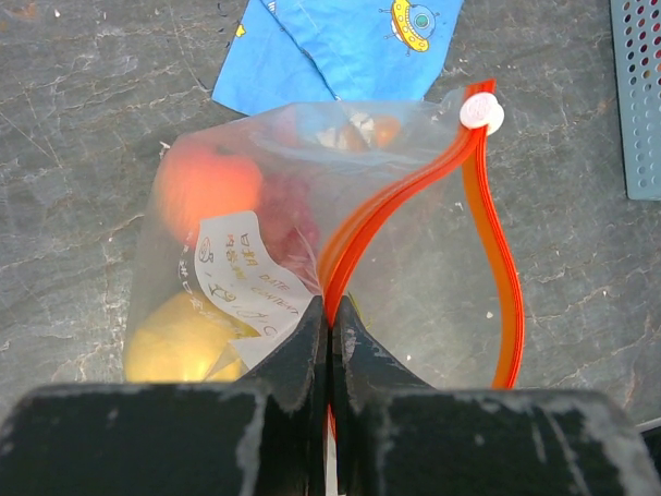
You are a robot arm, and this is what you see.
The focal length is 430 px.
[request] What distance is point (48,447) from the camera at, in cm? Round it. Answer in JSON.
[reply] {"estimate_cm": 3}
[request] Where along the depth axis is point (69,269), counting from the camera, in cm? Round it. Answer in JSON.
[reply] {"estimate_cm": 32}
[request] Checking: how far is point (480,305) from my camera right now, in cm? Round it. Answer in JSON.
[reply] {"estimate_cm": 42}
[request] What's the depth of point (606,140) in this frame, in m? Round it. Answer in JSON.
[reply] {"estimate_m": 0.49}
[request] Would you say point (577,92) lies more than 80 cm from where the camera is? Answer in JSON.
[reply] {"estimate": false}
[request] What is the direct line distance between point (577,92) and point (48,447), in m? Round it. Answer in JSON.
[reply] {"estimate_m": 0.58}
